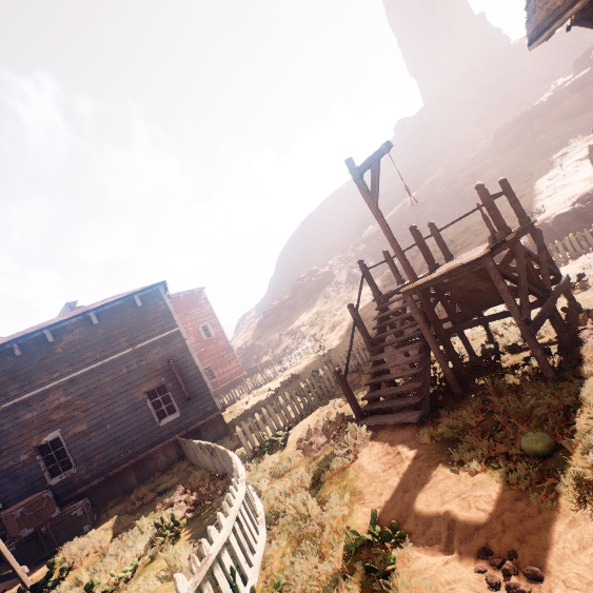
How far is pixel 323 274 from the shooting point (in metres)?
54.3

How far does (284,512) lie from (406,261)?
5.45 metres

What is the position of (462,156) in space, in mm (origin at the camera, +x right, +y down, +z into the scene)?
(25410, -21238, 51700)

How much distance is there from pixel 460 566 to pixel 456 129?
228ft

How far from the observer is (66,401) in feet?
42.7

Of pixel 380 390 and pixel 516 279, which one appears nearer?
pixel 516 279

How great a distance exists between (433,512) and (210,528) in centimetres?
271

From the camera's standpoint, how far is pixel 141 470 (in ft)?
43.4

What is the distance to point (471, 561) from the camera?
10.1ft

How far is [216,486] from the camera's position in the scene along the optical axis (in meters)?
7.94

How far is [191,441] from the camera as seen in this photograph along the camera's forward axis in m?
10.9

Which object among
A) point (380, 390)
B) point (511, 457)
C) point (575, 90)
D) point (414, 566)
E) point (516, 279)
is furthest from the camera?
point (575, 90)

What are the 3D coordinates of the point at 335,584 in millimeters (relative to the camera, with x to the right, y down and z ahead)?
(421, 3097, 3510)

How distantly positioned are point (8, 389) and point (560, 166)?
34.6 meters

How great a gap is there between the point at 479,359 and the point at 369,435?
11.5 feet

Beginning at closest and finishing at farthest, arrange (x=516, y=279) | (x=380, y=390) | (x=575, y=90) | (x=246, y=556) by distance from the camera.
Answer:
1. (x=246, y=556)
2. (x=516, y=279)
3. (x=380, y=390)
4. (x=575, y=90)

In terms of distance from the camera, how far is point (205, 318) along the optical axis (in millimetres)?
35207

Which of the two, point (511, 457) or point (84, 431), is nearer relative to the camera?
point (511, 457)

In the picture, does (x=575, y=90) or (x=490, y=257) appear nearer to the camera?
(x=490, y=257)

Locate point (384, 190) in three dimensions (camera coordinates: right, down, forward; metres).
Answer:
(17.28, -20.57, 66.08)

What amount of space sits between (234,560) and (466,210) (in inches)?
1538

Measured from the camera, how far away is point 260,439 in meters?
9.69

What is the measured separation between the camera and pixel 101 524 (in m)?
10.7
